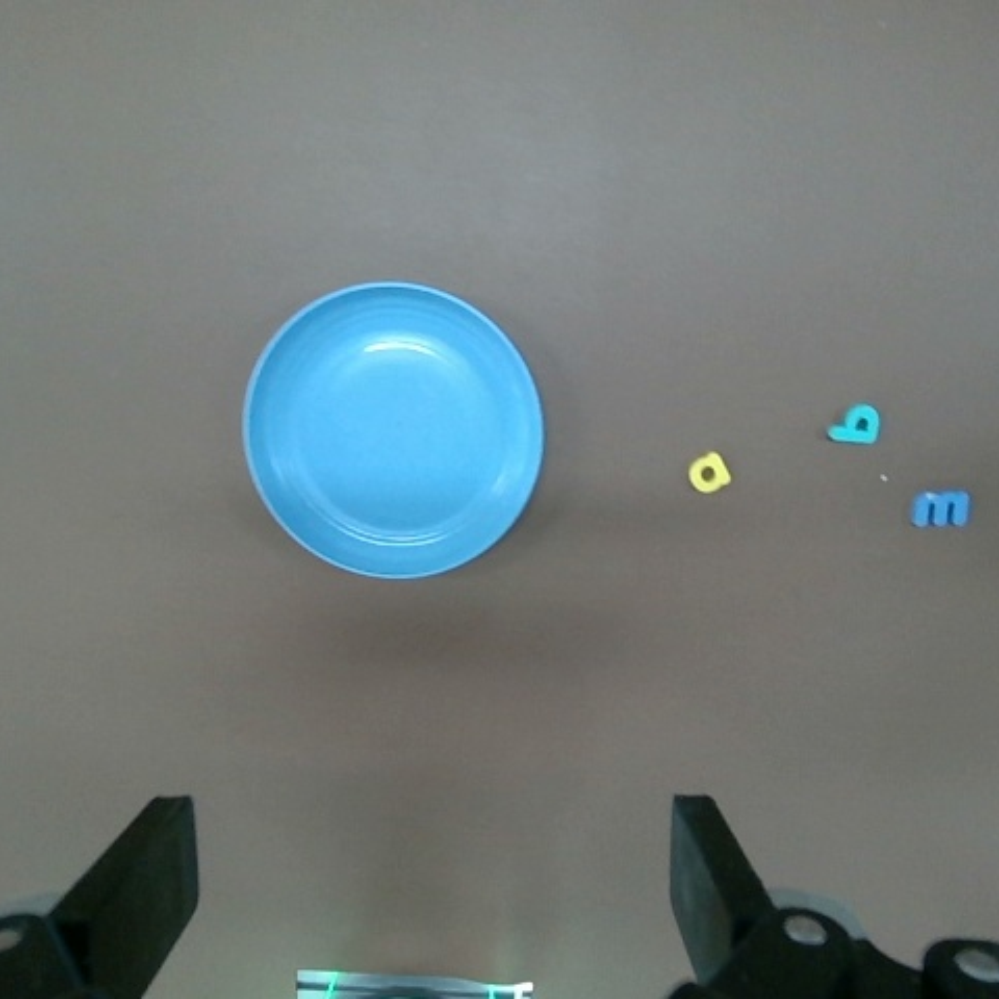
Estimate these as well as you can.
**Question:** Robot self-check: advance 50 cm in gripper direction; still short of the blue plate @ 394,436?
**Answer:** nope

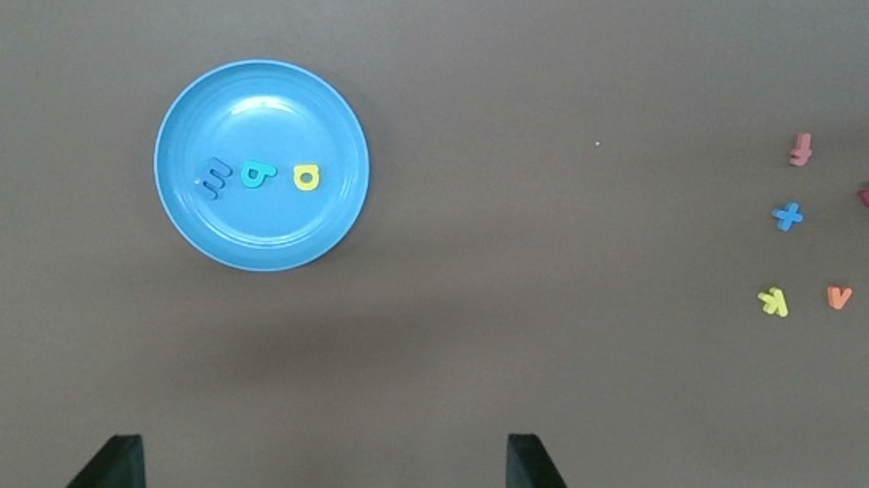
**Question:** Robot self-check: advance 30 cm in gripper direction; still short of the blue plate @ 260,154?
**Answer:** yep

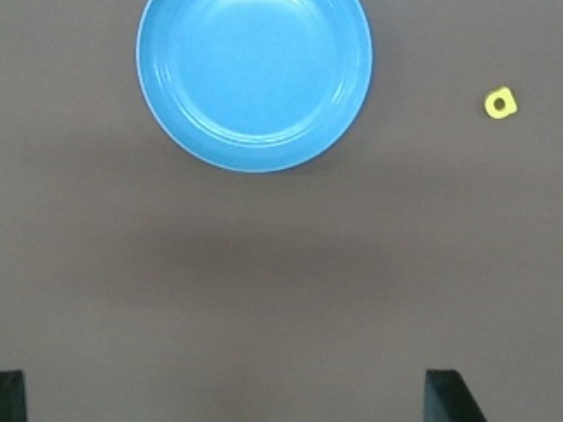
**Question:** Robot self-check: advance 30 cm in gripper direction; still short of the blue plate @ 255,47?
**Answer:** yep

